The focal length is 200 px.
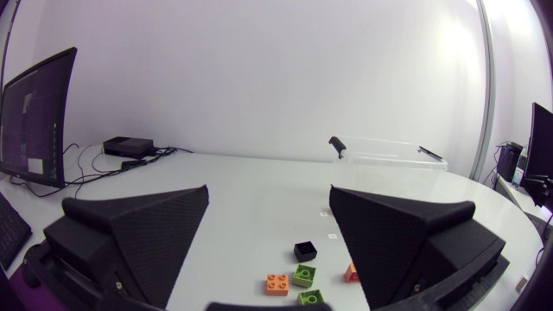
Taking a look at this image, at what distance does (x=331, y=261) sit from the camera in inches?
11.66

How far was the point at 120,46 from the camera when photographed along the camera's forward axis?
680mm

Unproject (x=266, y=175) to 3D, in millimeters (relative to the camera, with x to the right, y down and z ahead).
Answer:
(-6, 117, 650)

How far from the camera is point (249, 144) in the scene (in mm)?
808

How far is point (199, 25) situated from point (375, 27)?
0.747 metres

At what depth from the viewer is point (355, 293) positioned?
0.716 ft

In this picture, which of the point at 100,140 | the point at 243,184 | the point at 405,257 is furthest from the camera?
the point at 100,140

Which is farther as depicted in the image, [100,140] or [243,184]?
[100,140]

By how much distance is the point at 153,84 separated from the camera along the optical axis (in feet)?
2.423

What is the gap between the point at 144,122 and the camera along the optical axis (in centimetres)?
78.5

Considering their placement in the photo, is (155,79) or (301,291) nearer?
(301,291)

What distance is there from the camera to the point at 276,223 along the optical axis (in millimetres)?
408

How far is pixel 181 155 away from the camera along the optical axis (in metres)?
0.773

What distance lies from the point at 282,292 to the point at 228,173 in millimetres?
468

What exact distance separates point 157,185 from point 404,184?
652 mm

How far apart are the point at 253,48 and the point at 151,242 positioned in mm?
757

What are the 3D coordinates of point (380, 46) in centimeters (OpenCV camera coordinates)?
(48.5, -41.0, 67.4)

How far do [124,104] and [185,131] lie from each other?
373mm

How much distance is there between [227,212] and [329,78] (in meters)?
0.614

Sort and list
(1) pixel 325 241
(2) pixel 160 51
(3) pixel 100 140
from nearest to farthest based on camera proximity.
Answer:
(1) pixel 325 241 < (2) pixel 160 51 < (3) pixel 100 140

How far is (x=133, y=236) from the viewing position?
4.5cm

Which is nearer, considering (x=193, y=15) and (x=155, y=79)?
(x=193, y=15)

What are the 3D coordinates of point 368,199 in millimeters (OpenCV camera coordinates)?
(39, 23, 68)
